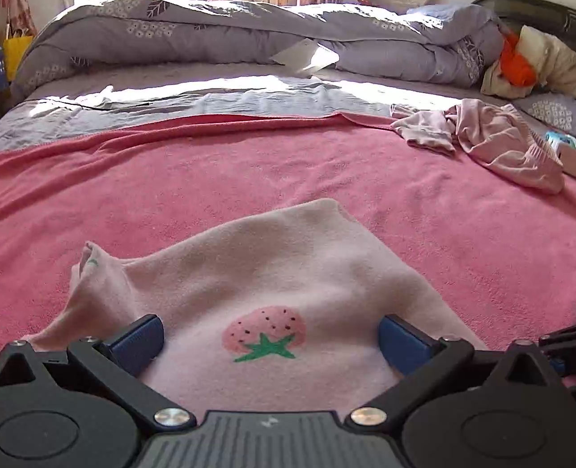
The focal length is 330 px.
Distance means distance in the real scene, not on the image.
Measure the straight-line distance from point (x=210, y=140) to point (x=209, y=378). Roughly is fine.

31 cm

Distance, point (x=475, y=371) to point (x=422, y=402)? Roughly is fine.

3 cm

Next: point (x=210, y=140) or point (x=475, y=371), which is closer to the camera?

point (x=475, y=371)

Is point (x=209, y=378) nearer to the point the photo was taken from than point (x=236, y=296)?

yep

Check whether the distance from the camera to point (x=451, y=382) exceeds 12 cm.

nope

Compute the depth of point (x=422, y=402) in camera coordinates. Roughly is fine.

7 cm

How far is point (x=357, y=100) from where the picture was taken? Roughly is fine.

63 cm

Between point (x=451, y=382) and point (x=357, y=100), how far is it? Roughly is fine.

64 cm

